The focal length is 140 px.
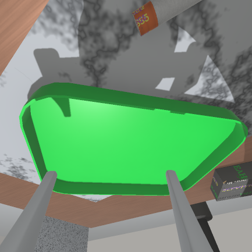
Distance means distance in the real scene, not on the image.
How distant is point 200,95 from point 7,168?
270 mm

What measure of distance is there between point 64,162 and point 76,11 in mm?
172

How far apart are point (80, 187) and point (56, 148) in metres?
0.099

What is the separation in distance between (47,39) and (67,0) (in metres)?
0.028

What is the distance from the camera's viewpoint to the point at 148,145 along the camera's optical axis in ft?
0.620

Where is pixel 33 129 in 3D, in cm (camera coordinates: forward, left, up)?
(15.2, 9.8, -0.5)

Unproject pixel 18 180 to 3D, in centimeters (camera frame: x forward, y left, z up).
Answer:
(23.1, 17.4, -9.0)

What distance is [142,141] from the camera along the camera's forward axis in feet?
0.601

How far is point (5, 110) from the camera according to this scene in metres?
0.140

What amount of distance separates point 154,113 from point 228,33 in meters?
0.085

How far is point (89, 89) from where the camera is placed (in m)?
0.126

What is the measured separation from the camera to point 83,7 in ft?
0.310

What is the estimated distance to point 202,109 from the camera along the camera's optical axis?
0.479ft

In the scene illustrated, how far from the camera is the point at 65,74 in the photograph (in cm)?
12.2

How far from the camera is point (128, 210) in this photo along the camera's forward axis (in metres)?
0.376

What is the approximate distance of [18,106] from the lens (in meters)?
0.139

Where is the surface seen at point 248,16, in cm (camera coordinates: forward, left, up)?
(10.5, -8.7, 7.7)
